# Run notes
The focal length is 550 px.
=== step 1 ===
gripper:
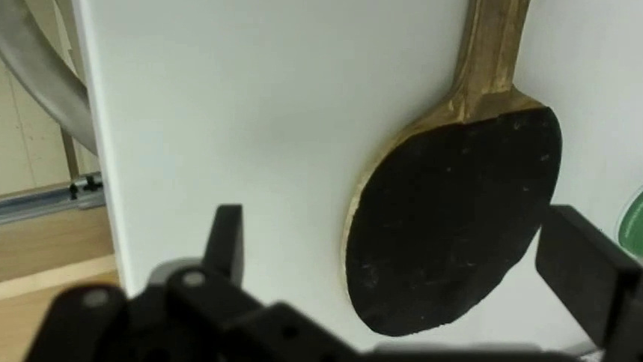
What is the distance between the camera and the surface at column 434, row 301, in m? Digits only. 0.358
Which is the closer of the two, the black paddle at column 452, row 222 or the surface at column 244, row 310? surface at column 244, row 310
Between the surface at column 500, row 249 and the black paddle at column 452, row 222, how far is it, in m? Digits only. 0.061
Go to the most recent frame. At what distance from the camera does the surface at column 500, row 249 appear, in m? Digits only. 0.369
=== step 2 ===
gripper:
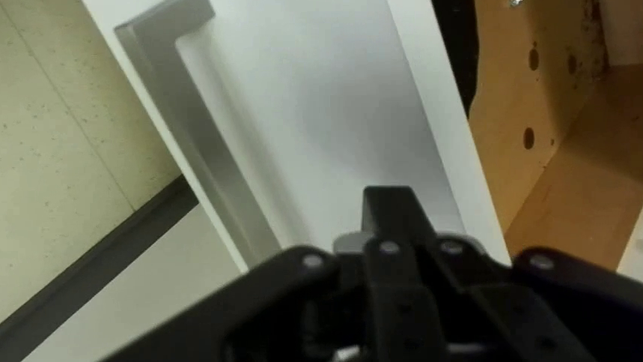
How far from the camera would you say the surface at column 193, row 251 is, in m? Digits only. 0.870
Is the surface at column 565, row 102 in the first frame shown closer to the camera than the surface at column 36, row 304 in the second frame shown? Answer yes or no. yes
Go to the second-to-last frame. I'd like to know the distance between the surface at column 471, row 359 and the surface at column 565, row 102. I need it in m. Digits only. 0.294
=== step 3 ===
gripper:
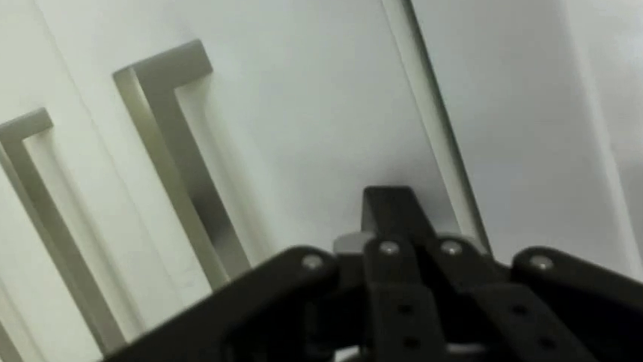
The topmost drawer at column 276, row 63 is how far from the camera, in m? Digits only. 0.179
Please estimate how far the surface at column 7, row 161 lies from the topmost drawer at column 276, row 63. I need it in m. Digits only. 0.196
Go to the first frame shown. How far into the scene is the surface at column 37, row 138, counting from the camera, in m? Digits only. 1.037
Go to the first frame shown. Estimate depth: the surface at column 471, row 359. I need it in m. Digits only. 0.097
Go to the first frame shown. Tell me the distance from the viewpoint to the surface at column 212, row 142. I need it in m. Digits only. 0.238
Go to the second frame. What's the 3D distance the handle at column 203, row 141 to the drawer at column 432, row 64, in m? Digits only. 0.086
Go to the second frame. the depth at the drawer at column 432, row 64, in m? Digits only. 0.162
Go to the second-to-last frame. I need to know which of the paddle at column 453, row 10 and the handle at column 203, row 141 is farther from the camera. paddle
